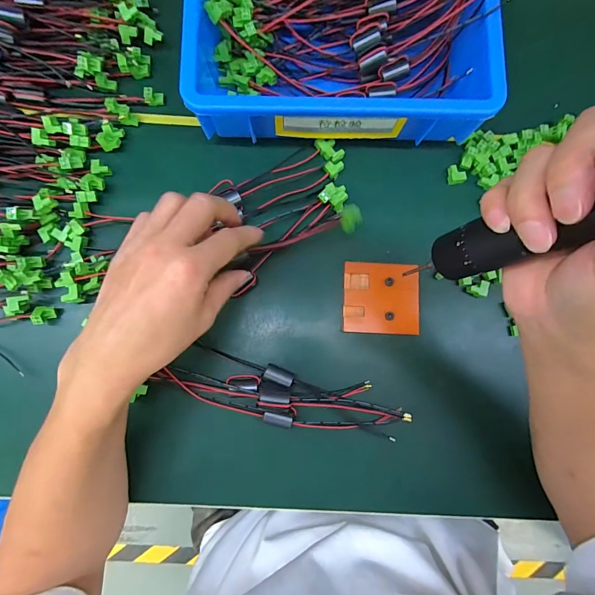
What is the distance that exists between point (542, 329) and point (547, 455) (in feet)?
0.428

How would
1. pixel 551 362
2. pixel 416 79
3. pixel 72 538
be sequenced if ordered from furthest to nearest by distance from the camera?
pixel 416 79
pixel 72 538
pixel 551 362

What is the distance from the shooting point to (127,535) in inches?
39.56

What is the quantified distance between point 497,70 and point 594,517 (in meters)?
0.377

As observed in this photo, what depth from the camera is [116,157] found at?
37.5cm

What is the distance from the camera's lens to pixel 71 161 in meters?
0.348

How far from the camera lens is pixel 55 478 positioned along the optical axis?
0.246m

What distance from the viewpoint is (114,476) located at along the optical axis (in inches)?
11.40

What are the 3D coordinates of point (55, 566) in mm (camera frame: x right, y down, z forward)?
(-179, 200, 260)

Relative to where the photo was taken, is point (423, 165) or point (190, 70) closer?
point (190, 70)

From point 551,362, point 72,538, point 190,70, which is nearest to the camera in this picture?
point 551,362

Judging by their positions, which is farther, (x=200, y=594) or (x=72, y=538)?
(x=200, y=594)

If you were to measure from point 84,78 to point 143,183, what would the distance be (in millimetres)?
125

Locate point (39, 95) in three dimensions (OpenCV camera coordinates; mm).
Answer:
(-270, -211, 366)

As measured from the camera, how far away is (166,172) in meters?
0.381

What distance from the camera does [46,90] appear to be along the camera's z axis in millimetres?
370

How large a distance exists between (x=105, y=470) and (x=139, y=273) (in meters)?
0.162

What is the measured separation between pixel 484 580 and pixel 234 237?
1.239 feet

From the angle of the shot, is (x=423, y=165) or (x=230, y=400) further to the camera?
(x=423, y=165)

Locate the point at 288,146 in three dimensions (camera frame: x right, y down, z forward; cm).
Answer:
(-1.0, -16.3, 37.8)

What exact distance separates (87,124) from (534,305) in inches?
17.09

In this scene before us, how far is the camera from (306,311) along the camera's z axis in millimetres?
359

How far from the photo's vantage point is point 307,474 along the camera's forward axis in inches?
13.78
